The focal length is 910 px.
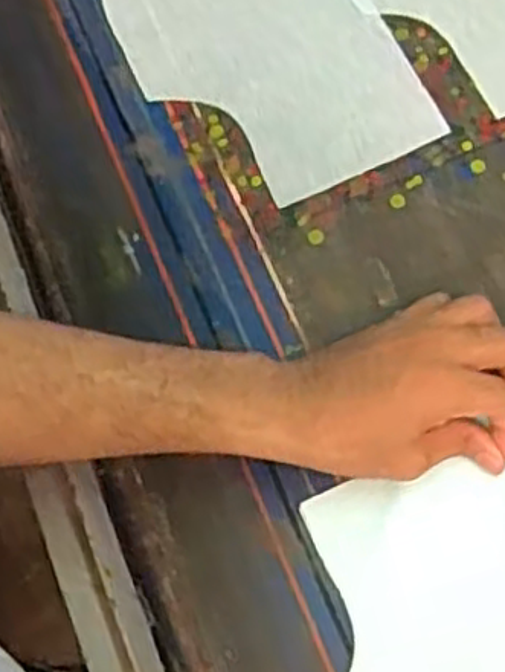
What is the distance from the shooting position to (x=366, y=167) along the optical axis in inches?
23.02

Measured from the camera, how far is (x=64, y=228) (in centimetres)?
61.0

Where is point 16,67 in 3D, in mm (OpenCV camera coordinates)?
(-168, -192, 680)

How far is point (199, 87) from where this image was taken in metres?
0.621

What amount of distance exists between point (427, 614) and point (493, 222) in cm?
24.1

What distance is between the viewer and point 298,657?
49.4cm

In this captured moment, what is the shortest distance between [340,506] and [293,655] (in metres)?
0.085

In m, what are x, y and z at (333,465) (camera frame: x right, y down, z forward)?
(0.043, 0.068, 0.474)

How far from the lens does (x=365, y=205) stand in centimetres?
57.6

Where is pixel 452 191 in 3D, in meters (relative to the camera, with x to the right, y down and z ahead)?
(0.128, -0.092, 0.570)

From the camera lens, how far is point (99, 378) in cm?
45.2

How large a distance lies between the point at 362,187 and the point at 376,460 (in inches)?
7.60

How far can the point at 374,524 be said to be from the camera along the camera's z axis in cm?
50.8

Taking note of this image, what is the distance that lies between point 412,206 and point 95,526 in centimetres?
27.1

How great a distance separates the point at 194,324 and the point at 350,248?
0.107m

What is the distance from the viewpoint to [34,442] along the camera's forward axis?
0.455 meters

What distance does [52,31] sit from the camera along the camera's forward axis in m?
0.663
